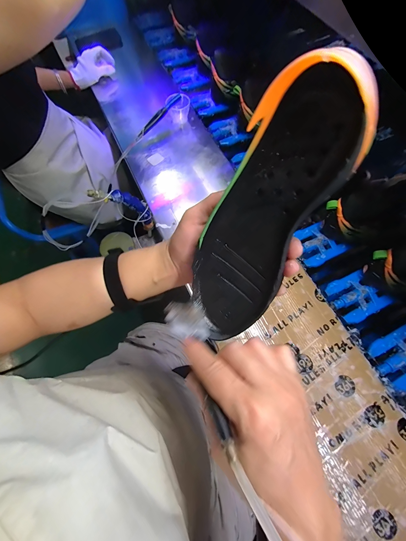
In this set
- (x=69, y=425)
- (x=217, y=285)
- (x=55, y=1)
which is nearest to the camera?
(x=69, y=425)

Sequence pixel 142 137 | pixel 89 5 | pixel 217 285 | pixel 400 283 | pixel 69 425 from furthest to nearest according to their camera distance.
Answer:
pixel 89 5 → pixel 142 137 → pixel 400 283 → pixel 217 285 → pixel 69 425

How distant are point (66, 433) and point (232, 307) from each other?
7.36 inches

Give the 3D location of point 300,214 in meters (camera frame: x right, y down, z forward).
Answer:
(0.078, -0.045, 0.197)

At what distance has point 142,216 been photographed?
524 mm

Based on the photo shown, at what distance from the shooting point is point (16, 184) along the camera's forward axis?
0.702m

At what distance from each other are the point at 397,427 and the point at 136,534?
1.433 feet

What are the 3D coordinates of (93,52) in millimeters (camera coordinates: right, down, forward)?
(-324, -647, 730)

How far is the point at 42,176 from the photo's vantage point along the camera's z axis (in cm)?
66.9

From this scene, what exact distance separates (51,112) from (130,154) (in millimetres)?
231

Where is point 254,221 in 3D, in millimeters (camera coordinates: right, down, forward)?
(49, -47, 237)

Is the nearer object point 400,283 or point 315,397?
point 315,397

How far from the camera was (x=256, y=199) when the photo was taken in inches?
8.94

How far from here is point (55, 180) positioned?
693 mm

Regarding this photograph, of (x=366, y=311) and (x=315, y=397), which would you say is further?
(x=366, y=311)

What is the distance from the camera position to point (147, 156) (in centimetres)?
65.5

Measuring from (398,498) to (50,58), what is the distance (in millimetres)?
1506

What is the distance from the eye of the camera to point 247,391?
172 mm

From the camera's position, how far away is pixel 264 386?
0.177 metres

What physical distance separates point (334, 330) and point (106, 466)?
422 millimetres

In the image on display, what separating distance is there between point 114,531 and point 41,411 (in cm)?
11.3

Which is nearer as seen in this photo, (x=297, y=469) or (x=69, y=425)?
(x=297, y=469)

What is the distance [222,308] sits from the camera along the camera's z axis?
27.7 cm
